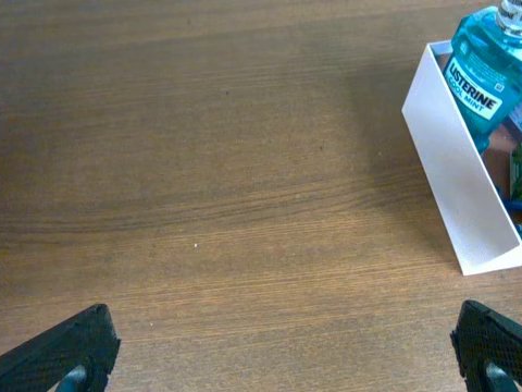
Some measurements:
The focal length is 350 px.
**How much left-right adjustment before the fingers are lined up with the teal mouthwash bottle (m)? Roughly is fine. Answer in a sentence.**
I'd say 0.16 m to the right.

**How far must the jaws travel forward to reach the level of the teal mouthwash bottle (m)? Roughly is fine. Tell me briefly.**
Around 0.20 m forward.

